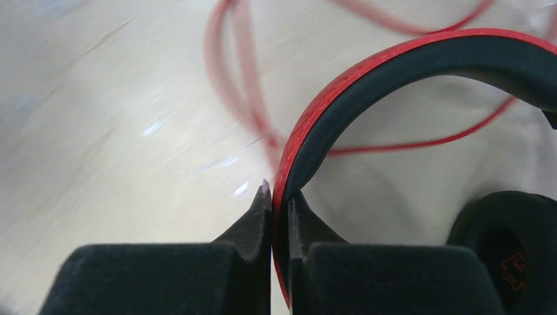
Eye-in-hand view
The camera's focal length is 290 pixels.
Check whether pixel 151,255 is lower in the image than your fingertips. Yes.
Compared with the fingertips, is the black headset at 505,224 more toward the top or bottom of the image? The black headset at 505,224 is closer to the bottom edge than the fingertips.
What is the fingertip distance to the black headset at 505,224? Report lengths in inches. I'd put it at 5.2 inches.
